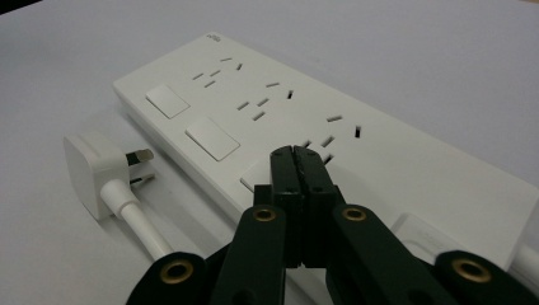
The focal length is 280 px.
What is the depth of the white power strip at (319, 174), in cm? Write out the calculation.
True size ≈ 21.2 cm
Edges: (121, 78), (507, 266)
Apparent size = √((507 - 121)² + (266 - 78)²) = 429 px
Distance = focal length · true size / apparent size = 280 · 21.2 / 429 = 13.8 cm
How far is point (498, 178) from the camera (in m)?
0.107
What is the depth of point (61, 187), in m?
0.157
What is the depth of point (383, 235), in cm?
6.2
